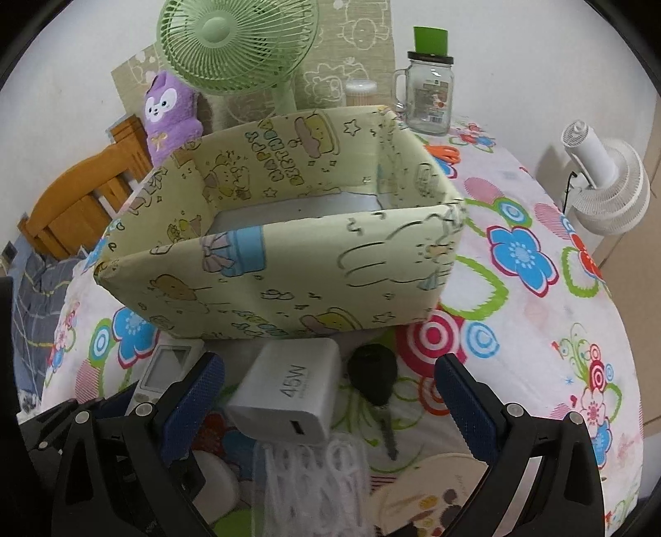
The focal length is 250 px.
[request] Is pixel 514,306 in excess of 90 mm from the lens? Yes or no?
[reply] yes
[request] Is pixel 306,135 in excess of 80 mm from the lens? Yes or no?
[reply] yes
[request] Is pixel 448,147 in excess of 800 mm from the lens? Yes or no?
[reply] no
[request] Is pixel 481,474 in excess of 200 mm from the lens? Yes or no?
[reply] no
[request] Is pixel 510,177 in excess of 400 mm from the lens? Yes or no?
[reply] no
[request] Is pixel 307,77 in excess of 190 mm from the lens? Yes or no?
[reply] yes
